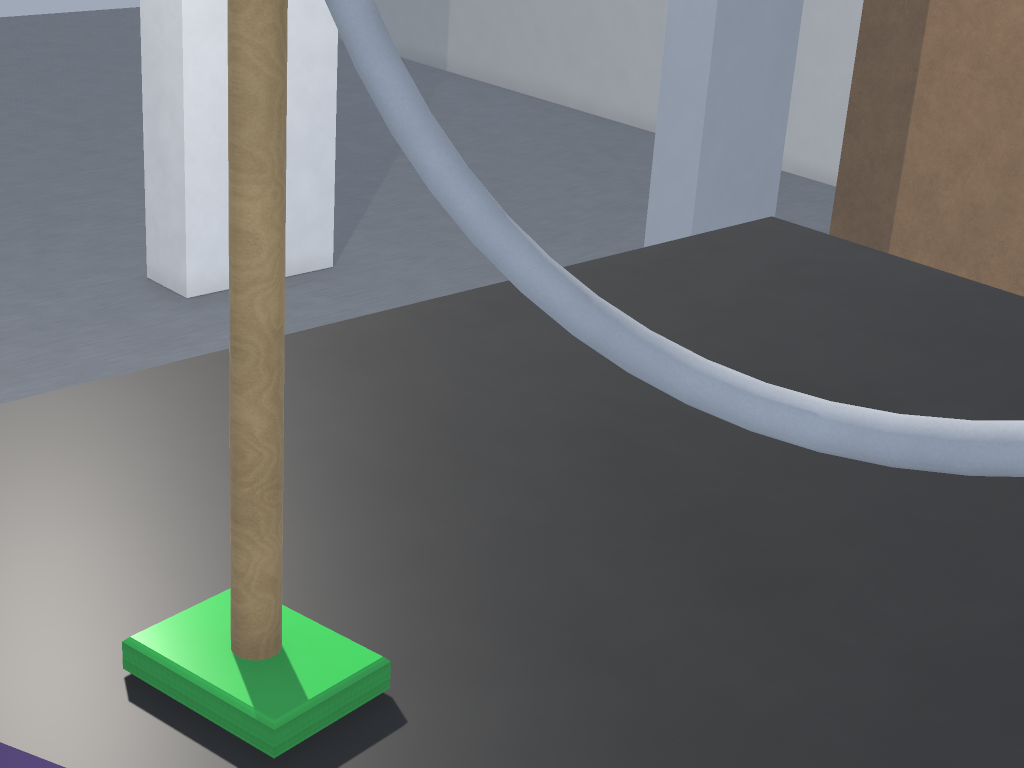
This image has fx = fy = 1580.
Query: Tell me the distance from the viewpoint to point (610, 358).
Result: About 409 millimetres
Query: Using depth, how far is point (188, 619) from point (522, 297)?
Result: About 423 millimetres
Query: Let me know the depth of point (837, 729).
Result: About 548 millimetres
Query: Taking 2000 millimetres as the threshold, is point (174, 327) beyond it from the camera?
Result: Yep
